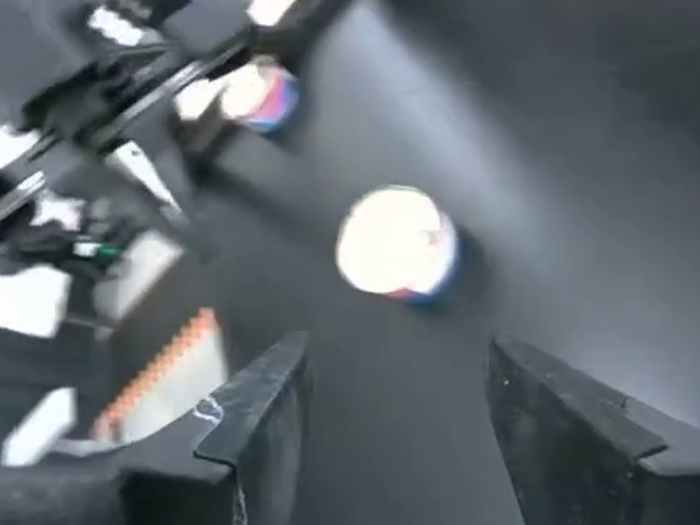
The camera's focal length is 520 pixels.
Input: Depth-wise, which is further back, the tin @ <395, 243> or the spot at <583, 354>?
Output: the tin @ <395, 243>
